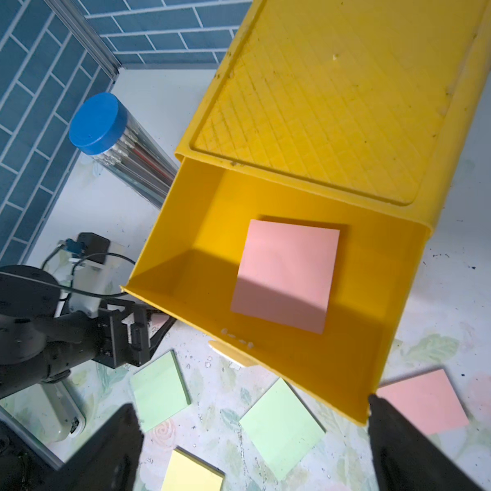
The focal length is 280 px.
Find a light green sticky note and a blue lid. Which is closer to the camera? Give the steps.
Light green sticky note: pixel (282, 428), depth ≈ 34.1 cm
Blue lid: pixel (99, 121), depth ≈ 29.6 cm
Compare the depths: 29.6 < 34.1
Answer: blue lid
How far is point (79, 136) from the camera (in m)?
0.300
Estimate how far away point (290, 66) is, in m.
0.214
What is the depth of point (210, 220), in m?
0.271
